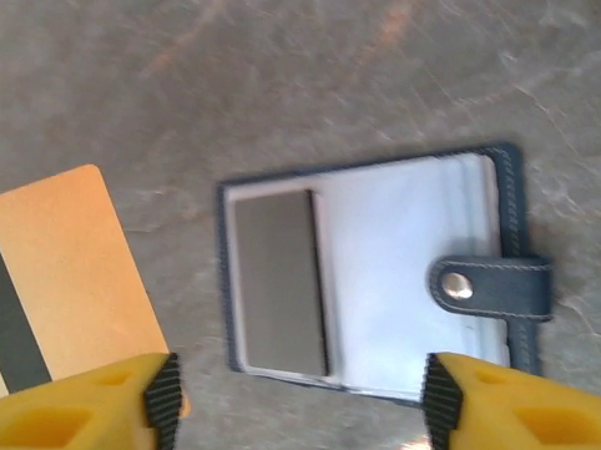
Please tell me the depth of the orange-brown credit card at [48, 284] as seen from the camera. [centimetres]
Roughly 14.6 centimetres

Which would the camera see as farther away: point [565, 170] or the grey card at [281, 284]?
The grey card at [281, 284]

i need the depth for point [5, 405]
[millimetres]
Roughly 71 millimetres

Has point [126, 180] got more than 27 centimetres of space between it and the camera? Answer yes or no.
Yes

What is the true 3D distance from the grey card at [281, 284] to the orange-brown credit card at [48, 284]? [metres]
Roughly 0.113 metres

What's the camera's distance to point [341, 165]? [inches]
Roughly 8.8 inches

